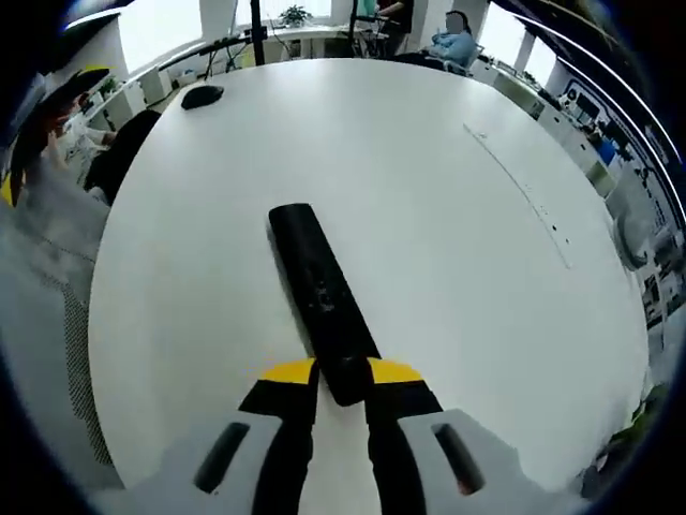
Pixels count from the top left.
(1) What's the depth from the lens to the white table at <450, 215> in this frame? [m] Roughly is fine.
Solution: 0.20 m
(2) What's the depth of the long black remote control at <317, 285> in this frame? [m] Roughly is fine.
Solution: 0.14 m
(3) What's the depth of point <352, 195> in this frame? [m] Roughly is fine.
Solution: 0.20 m
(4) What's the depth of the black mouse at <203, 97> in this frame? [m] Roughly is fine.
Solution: 0.30 m
